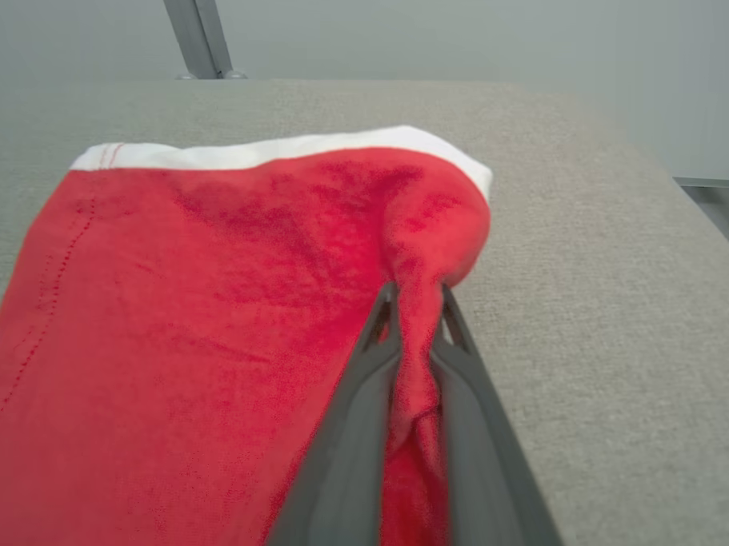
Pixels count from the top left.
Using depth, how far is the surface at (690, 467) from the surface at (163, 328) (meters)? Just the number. 0.206
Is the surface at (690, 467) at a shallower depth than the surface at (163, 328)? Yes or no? yes
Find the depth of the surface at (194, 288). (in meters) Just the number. 0.179
